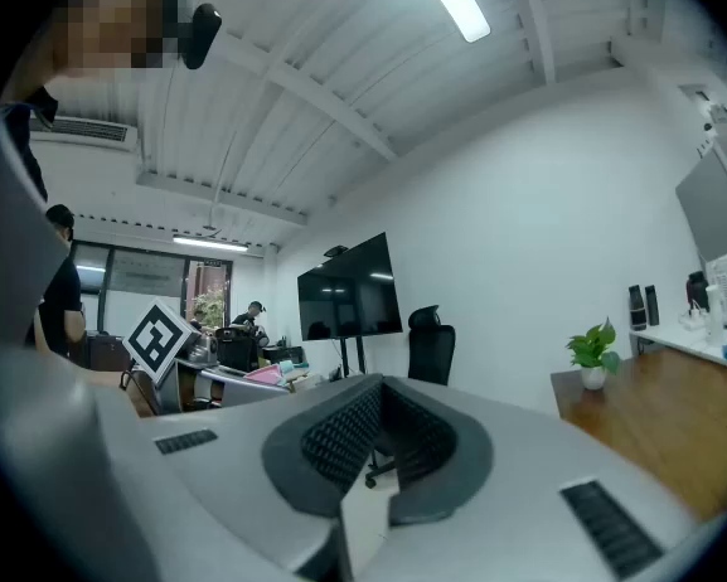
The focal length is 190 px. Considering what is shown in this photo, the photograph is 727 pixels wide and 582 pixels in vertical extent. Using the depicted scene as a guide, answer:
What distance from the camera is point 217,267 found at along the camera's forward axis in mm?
3526

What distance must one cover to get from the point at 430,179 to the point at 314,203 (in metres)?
1.779

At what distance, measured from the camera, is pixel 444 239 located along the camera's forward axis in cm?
133.9

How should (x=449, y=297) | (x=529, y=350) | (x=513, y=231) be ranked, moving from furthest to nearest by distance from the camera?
(x=449, y=297), (x=513, y=231), (x=529, y=350)

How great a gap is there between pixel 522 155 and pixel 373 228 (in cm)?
144.4

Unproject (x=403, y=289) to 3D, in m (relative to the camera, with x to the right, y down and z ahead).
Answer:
(0.342, -0.015, 1.584)

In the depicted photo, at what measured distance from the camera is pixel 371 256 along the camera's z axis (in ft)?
4.347

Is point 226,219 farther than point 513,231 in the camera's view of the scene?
Yes

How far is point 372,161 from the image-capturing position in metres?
1.908

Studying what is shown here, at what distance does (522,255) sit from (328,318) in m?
1.521

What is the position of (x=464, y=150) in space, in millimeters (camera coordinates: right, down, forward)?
(805, -1152, 1195)

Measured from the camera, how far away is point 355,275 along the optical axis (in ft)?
4.642

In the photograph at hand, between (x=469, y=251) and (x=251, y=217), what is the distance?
311.2 centimetres

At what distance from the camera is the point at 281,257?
11.750 ft

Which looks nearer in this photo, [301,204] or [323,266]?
[323,266]

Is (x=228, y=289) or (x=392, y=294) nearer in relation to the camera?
(x=392, y=294)

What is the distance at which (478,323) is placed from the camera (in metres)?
1.136

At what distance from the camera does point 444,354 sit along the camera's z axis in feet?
3.394

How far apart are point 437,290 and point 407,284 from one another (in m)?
0.280

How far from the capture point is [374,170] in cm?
191.3

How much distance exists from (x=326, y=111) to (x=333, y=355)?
2464 mm

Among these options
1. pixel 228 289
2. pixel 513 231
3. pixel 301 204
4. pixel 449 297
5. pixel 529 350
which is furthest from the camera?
pixel 228 289

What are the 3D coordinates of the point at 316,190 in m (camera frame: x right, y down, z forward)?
(-0.644, -1.334, 2.341)
